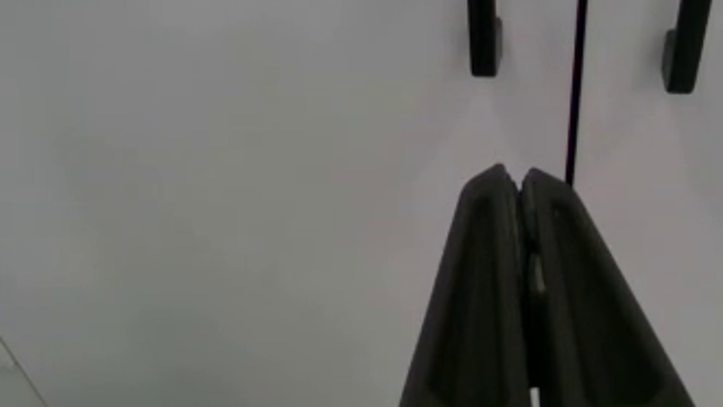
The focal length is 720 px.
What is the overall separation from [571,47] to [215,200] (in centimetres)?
21.3

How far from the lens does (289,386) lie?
1.696 ft

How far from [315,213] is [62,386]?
11.75 inches

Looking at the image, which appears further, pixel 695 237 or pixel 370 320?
pixel 370 320

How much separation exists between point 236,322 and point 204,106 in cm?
16.9

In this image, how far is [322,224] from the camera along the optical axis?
0.408m

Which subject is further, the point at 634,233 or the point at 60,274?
the point at 60,274

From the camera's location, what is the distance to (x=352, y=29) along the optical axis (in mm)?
325

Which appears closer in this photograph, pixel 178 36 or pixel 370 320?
pixel 178 36

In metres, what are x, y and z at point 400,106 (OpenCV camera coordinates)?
(0.020, -0.047, 0.347)

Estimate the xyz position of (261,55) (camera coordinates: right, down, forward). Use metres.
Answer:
(-0.046, -0.069, 0.343)

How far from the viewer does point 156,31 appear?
348 millimetres

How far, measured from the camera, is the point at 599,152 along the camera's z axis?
1.123ft

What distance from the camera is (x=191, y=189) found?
411 mm

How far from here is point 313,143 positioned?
0.372 meters

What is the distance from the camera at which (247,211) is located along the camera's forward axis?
0.413 metres

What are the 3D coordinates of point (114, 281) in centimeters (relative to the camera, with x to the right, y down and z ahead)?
(-15.4, 5.0, 47.9)

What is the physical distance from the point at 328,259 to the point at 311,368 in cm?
11.0

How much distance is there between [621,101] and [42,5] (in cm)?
27.2

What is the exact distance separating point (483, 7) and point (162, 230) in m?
0.245

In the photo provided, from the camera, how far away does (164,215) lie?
1.408 feet
